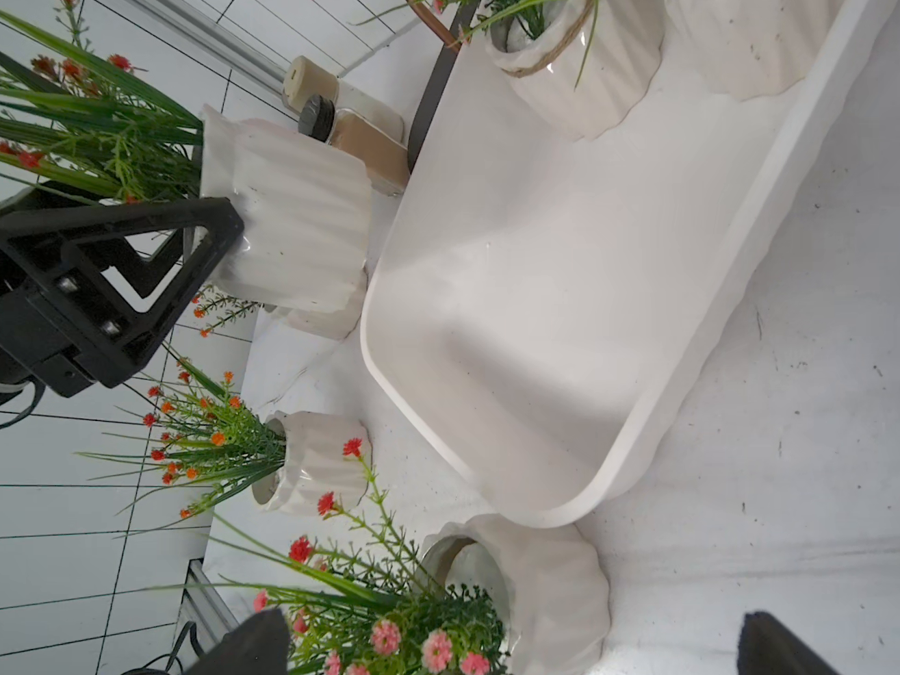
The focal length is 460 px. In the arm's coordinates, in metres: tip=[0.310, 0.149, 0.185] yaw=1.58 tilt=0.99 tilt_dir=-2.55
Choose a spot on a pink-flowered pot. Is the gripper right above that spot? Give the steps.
Pink-flowered pot: at (548, 604)
Where the gripper would land: (740, 579)
Offset right in the picture ≈ -0.074 m
Offset up in the picture ≈ -0.012 m
Picture right, in the arm's axes = (cos(yaw), sin(yaw)) = (cos(1.58), sin(1.58)) = (-0.009, 1.000)
Picture up, in the arm's axes = (-sin(yaw), cos(yaw)) = (-1.000, -0.009)
Move = offset right × picture right + offset up × picture up = -0.074 × (-0.009, 1.000) + (-0.012) × (-1.000, -0.009) = (0.013, -0.074) m
New position = tip + move = (0.310, 0.149) + (0.013, -0.074) = (0.323, 0.075) m
Distance to move = √(0.013² + (-0.074)²) = 0.075 m
Lined up (within 0.02 m)? 0.075 ≥ 0.02, so no
